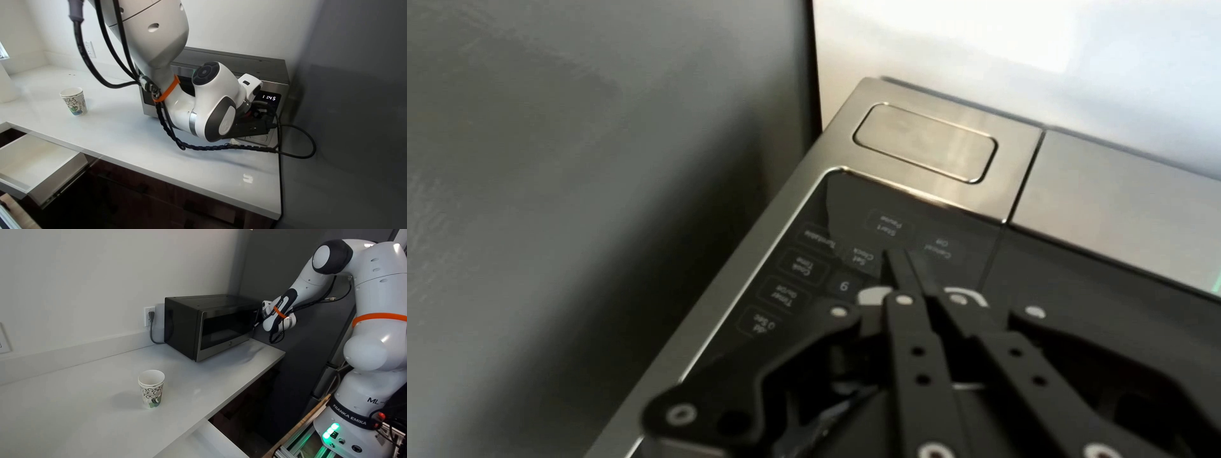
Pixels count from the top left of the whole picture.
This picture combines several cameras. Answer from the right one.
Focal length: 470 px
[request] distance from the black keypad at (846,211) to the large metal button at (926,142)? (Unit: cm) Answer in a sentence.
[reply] Going straight from the black keypad at (846,211) to the large metal button at (926,142) covers 5.5 centimeters.
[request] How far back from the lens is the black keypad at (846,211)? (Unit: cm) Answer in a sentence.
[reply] The z-distance from the camera to the black keypad at (846,211) is 20.7 centimeters.
